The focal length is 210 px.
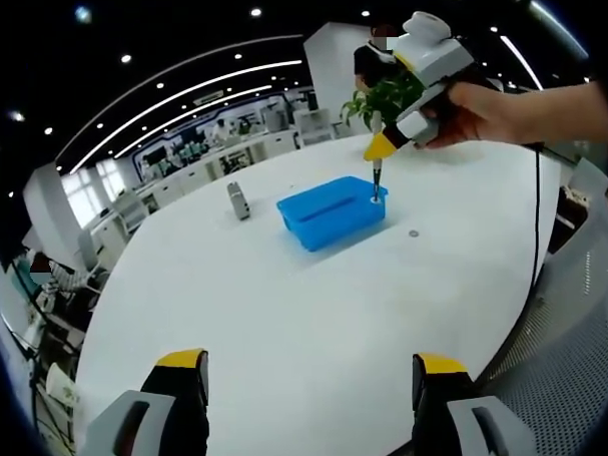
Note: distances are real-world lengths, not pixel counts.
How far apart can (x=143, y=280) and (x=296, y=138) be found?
105.80 inches

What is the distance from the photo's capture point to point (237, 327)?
0.233 meters

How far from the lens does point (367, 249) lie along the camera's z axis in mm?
302

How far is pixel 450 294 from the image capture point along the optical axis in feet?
0.641

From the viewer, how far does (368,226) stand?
13.73 inches

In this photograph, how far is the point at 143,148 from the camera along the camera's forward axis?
13.775 ft

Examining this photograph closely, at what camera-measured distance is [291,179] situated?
0.662 m

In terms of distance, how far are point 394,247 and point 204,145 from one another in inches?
223.22

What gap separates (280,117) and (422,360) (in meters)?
3.556

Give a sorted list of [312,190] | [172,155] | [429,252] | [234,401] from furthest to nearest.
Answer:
1. [172,155]
2. [312,190]
3. [429,252]
4. [234,401]

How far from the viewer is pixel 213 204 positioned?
66.7cm

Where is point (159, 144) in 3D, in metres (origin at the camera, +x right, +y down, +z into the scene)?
(-3.793, -2.306, 4.331)

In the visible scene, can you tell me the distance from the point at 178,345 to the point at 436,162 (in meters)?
0.792

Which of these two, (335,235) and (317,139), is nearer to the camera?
(335,235)

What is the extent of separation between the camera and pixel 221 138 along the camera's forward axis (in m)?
4.751

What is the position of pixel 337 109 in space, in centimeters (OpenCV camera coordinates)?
(52.4, -199.3, 311.6)

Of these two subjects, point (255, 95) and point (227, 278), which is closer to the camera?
point (227, 278)

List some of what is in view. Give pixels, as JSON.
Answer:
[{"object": "tweezers", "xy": [376, 180]}]
